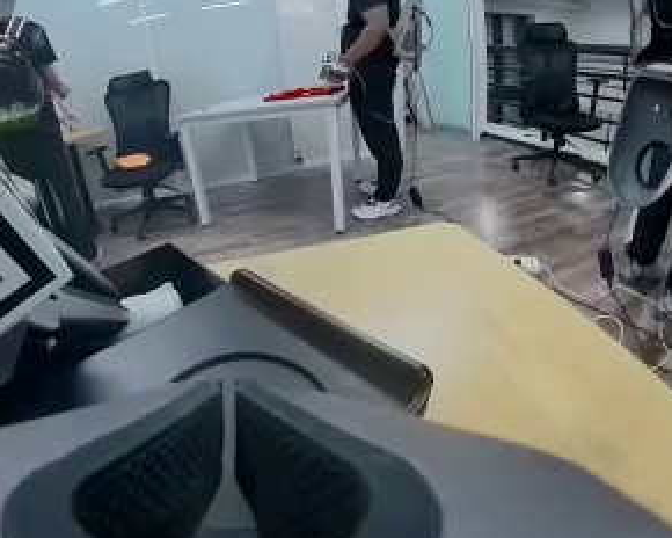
Query: Tell me how far into the scene the lid seen at (337,332) sits, measured from the camera. Answer in a sentence.
Result: The distance from the camera to the lid seen at (337,332) is 0.18 m.
Query: The point at (534,82) and the point at (35,293): which one is nearer to the camera? Answer in a sentence.
Result: Measured from the camera, the closer of the point at (534,82) and the point at (35,293) is the point at (35,293).
Query: Tell me which of the point at (165,75) and the point at (244,291) sits nearer to the lens. Answer in a sentence.
Result: Of the point at (244,291) and the point at (165,75), the one nearer the lens is the point at (244,291).
Query: Is the camera closer to the point at (272,161) than to the point at (31,330)?
Result: No
Query: distance from camera to the point at (302,144)? Answer in a sentence.
Result: In camera coordinates, the point at (302,144) has a depth of 2.98 m.
Query: Distance, the point at (272,161) to the lid seen at (337,332)? Answer in a sentence.
Result: A straight line from the point at (272,161) to the lid seen at (337,332) would be 2.98 m long.
